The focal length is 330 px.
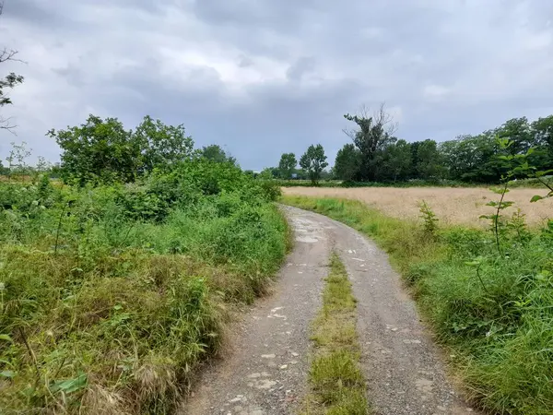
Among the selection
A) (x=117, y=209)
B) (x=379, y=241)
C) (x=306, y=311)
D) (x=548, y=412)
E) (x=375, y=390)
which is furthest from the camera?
(x=379, y=241)

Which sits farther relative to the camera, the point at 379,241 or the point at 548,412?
the point at 379,241

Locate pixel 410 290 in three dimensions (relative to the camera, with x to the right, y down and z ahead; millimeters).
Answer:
(2729, 1697, 6672)

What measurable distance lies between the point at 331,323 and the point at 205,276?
82.4 inches

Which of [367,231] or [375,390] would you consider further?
[367,231]

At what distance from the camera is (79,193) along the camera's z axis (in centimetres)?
844

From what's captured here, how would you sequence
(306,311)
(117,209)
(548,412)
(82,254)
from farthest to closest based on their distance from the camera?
(117,209)
(306,311)
(82,254)
(548,412)

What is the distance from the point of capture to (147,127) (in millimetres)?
14117

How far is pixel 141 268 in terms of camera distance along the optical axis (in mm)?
4820

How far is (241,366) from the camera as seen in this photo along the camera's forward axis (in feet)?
13.2

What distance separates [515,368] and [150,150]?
13.9m

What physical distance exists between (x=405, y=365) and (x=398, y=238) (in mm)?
6866

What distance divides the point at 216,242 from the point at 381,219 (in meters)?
9.56

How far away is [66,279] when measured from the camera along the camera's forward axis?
4250 mm

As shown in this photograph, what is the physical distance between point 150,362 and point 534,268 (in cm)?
478

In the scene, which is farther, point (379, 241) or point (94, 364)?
point (379, 241)

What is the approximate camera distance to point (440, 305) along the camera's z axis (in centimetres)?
491

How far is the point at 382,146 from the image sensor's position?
55.2 metres

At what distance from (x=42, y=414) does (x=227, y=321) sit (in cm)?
257

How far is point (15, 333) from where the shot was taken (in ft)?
11.3

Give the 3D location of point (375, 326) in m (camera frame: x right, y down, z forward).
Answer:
(1.53, 1.84, 5.05)

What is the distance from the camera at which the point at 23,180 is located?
9031mm

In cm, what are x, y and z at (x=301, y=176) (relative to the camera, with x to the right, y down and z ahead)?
(595, -725, 7694)
